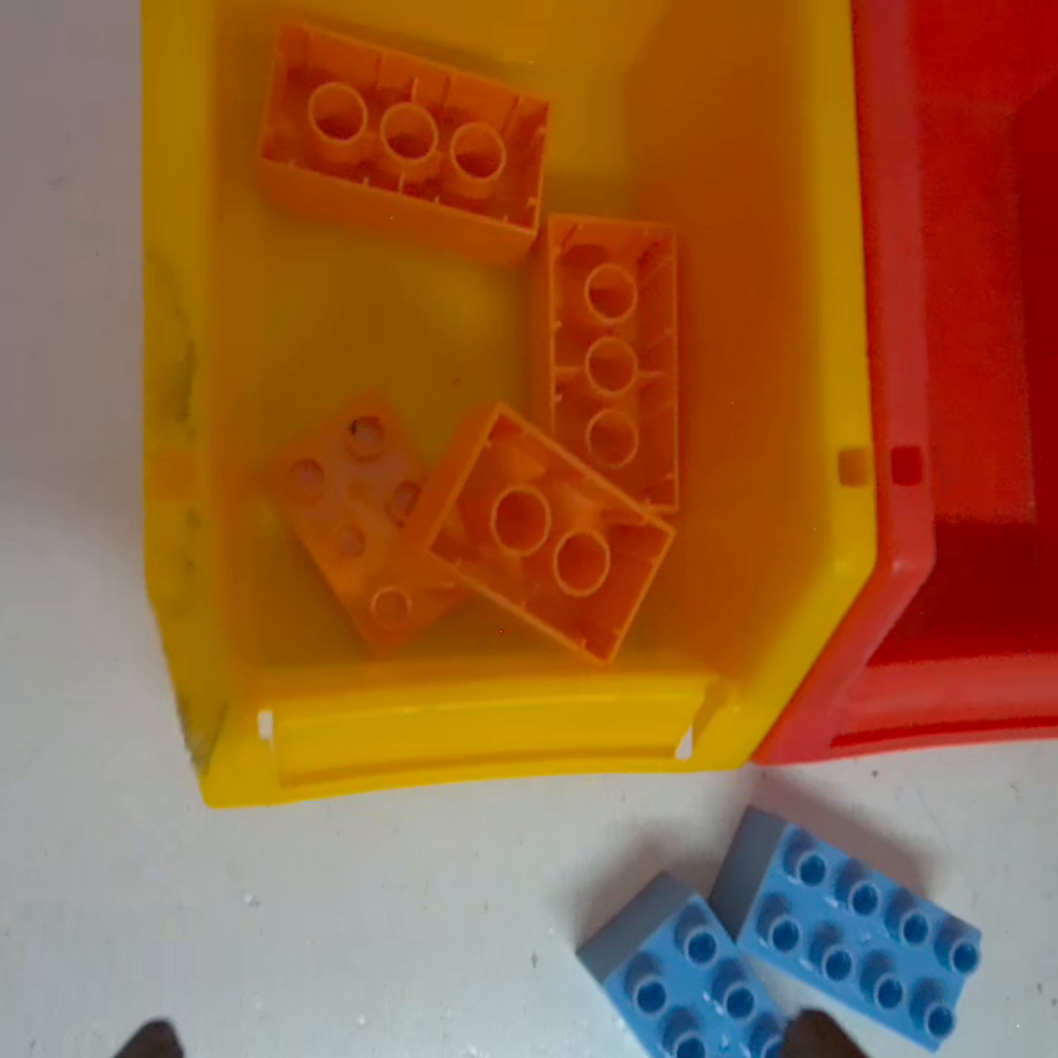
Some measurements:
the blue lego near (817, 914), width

0.030 metres

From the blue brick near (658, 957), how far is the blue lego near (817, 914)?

About 0.043 metres apart.

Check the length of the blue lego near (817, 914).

Roughly 0.067 metres.

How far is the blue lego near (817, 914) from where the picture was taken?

I'd estimate 0.208 metres.

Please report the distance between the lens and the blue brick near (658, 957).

Looks like 0.199 metres.

